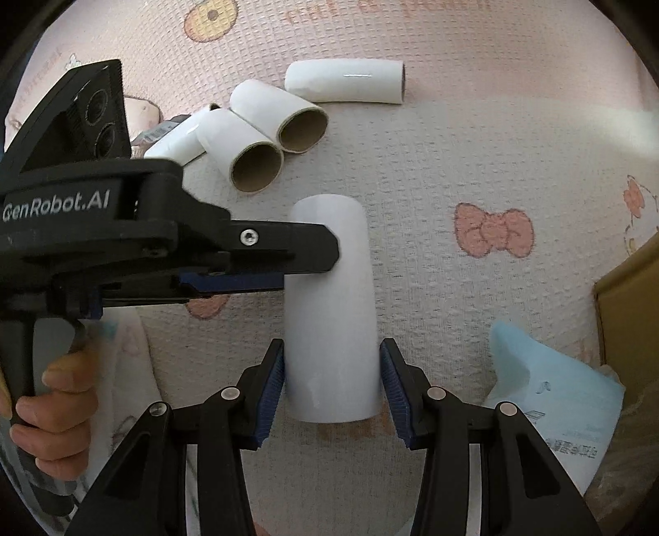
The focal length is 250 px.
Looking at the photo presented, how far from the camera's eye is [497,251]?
13.8 cm

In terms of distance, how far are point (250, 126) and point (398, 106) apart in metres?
0.132

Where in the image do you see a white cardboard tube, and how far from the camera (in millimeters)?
(330, 313), 105 millimeters

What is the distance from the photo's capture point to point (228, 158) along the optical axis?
0.158 meters

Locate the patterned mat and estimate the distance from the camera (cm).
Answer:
(453, 157), 16.1 cm

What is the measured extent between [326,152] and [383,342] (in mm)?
152

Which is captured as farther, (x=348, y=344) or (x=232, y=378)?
(x=232, y=378)

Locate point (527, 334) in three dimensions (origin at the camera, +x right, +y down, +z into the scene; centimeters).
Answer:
(12.4, 3.6, 12.0)

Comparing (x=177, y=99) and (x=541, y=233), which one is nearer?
(x=541, y=233)

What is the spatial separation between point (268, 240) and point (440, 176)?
141 mm

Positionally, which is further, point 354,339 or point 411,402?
point 354,339

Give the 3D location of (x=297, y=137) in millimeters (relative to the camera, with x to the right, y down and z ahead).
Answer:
(-26, -114, 182)

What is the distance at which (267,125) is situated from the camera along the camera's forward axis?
0.537 ft

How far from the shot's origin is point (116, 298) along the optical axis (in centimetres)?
7.6

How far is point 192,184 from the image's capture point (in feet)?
0.708

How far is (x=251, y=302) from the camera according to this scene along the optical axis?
0.163 metres

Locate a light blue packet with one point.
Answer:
(552, 396)

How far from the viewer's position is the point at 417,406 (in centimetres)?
7.4

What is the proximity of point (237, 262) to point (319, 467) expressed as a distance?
0.464ft

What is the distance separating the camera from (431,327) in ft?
0.454
